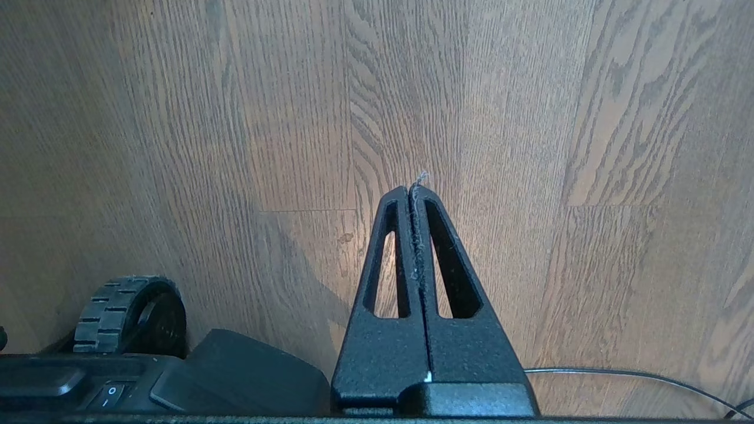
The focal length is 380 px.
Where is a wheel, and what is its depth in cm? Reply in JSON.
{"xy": [132, 321], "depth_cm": 43.1}
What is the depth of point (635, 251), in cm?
47.7
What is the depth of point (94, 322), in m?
0.42
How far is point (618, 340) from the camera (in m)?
0.53
